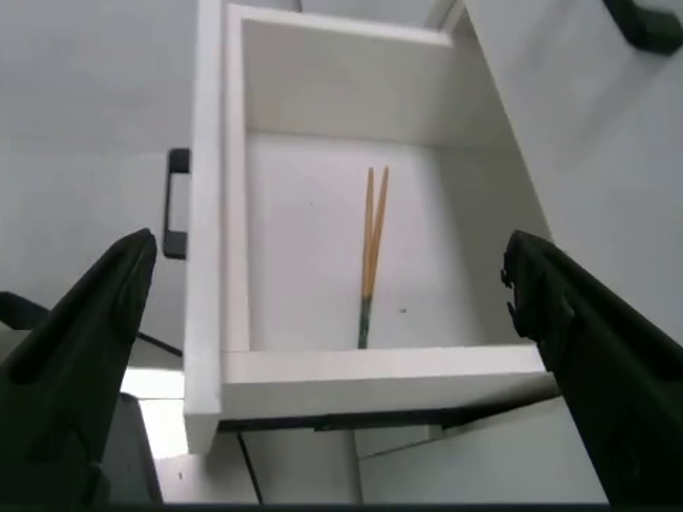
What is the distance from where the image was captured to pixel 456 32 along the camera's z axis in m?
0.459

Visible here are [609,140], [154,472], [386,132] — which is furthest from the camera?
[386,132]

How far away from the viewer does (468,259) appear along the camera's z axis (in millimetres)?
499

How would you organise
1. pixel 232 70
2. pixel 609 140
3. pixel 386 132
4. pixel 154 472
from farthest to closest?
pixel 386 132 > pixel 154 472 > pixel 232 70 > pixel 609 140

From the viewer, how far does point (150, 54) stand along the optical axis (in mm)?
984

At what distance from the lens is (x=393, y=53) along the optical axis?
0.444 m

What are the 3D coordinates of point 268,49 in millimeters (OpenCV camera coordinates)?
(-69, -193, 424)

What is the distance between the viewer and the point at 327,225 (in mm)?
478

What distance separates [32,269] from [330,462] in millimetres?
581

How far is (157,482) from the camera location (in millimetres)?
437

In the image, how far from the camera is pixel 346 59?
1.459 feet

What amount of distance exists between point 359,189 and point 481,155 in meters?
0.170

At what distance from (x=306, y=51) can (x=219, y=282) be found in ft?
0.921

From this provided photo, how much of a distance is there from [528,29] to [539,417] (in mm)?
270

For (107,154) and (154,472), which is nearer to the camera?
(154,472)

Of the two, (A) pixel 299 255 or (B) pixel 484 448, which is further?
(A) pixel 299 255

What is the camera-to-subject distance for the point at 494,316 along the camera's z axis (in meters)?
0.476

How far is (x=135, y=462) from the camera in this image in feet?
1.435

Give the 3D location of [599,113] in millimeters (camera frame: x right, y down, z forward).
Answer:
(148, -82, 277)

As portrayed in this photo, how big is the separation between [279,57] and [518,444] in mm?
383

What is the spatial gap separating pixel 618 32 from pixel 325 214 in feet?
0.942

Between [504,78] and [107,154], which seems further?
[107,154]

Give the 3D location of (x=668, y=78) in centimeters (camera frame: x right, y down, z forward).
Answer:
(16.1, -8.8, 24.1)
